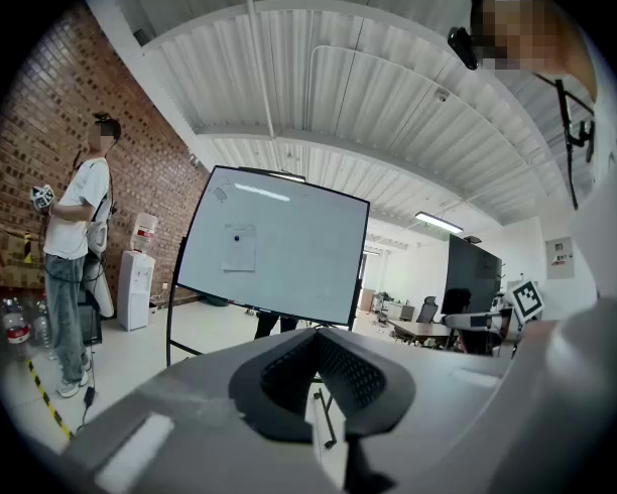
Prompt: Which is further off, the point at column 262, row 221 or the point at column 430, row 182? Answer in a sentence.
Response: The point at column 430, row 182 is farther.

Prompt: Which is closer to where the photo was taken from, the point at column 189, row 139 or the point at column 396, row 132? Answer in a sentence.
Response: That's the point at column 396, row 132.

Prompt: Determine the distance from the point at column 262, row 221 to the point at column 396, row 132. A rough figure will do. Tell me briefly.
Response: 1.8 m

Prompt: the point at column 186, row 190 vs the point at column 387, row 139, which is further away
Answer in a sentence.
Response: The point at column 186, row 190 sits farther back.

